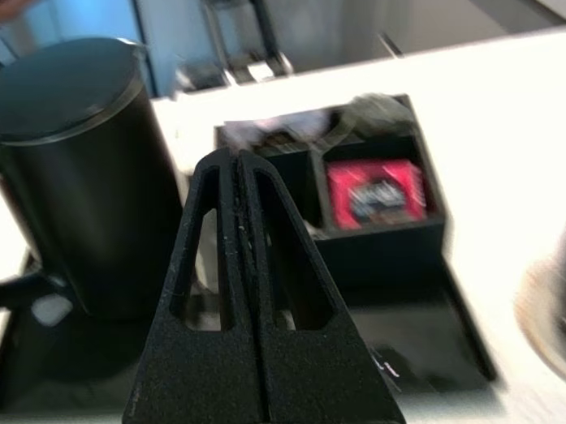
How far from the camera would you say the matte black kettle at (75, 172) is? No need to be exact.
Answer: Approximately 31 centimeters.
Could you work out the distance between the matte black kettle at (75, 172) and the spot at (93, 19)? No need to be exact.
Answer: Approximately 164 centimeters.
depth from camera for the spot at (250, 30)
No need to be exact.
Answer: Approximately 149 centimeters.
